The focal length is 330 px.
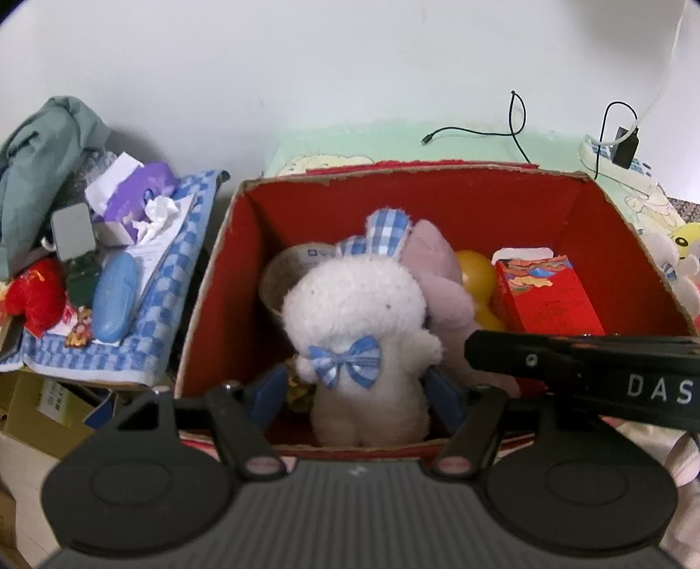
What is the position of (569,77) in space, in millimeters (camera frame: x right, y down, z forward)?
(408, -431, 444)

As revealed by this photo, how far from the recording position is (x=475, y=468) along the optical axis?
0.059m

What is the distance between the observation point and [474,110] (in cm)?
53.1

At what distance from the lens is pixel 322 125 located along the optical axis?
0.559 metres

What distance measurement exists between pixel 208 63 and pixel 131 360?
50.6 cm

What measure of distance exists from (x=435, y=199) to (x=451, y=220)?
0.028 meters

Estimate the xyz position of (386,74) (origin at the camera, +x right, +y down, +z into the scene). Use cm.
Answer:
(4.2, -38.7, 48.2)

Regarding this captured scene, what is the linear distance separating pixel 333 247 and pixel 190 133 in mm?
504

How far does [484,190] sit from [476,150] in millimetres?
315

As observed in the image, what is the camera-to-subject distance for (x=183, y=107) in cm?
49.2

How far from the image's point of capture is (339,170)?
9.14 inches

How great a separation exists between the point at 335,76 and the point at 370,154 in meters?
0.167

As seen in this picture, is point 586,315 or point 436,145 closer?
point 586,315

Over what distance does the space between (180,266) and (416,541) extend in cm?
43.5

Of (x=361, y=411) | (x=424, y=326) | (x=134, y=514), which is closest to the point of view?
(x=134, y=514)

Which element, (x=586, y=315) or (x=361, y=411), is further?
(x=586, y=315)

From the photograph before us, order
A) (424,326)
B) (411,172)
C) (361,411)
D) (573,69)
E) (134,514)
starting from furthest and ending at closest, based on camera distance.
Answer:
(573,69) > (411,172) > (424,326) > (361,411) > (134,514)

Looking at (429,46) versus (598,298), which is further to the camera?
(429,46)

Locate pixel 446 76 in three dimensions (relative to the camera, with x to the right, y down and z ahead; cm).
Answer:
(15.0, -39.2, 48.1)

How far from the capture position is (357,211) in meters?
0.255

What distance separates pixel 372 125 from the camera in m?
0.562

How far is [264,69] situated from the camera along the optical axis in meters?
0.460

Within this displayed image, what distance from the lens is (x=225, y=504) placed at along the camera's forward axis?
1.83 inches
